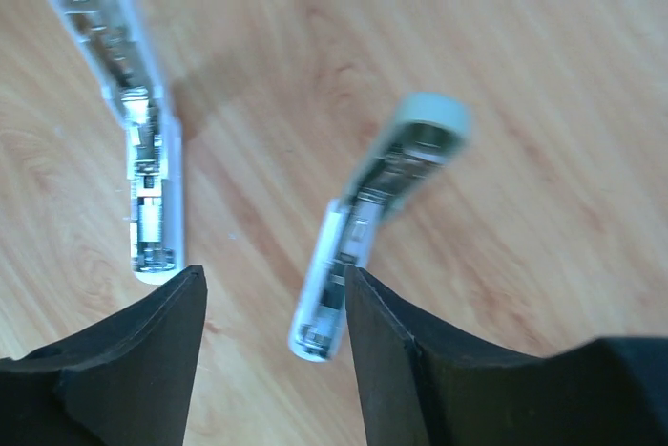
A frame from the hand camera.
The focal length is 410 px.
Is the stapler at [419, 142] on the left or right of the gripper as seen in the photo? right
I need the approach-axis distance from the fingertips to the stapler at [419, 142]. 0.043 m
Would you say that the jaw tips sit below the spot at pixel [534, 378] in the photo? no
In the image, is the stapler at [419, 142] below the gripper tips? no
